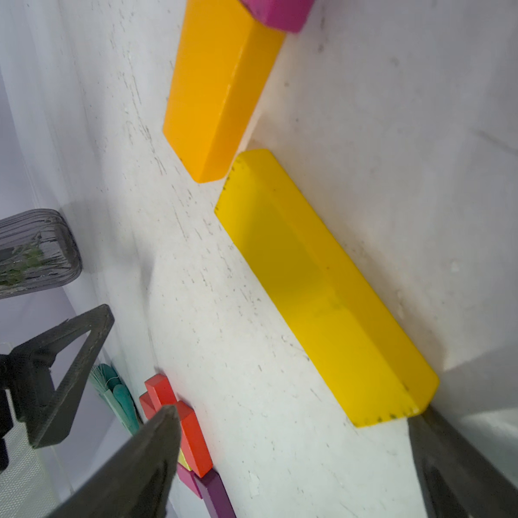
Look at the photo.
Input: Measure how far the orange block at (192, 445) sits above or below the gripper's centerline in the wrist view. No need to be exact.
Output: down 18 cm
Input: Which way should the end effector shift to line up with the yellow block at (382, 382), left or right?
Output: right
Input: Is the orange block at (192, 445) right of the gripper or left of it?
Output: left
